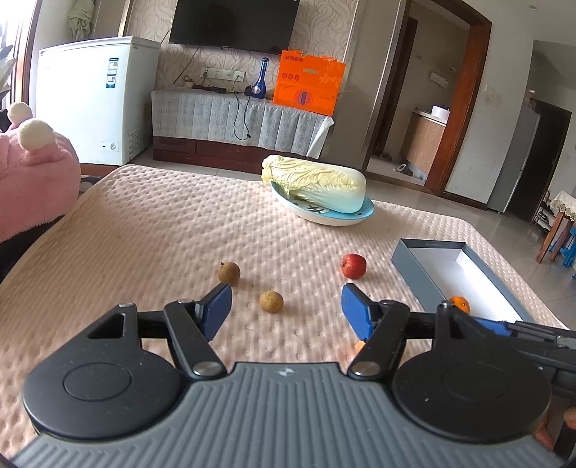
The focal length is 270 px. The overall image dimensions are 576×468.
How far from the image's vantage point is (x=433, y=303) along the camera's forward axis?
30.2 cm

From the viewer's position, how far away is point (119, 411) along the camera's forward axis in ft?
0.129

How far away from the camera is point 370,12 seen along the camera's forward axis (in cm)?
158.2

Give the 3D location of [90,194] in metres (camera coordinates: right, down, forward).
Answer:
(-0.338, -0.053, 0.369)

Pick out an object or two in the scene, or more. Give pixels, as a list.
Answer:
- blue plate (364,212)

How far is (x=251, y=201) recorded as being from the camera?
1.577 feet

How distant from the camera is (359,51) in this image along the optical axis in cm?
176.7

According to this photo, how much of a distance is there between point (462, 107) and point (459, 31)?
71.87 inches

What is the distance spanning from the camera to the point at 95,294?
8.91 inches

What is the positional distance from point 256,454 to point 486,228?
9.898ft

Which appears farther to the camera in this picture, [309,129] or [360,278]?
[309,129]

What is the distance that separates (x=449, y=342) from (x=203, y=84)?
223.4cm

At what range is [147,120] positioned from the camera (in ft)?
5.629

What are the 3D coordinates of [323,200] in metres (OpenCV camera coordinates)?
(0.065, -0.045, 0.482)

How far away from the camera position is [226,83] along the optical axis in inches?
73.10

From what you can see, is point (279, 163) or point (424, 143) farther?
point (424, 143)

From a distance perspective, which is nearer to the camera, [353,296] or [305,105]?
[353,296]

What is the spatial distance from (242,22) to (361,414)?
2183mm
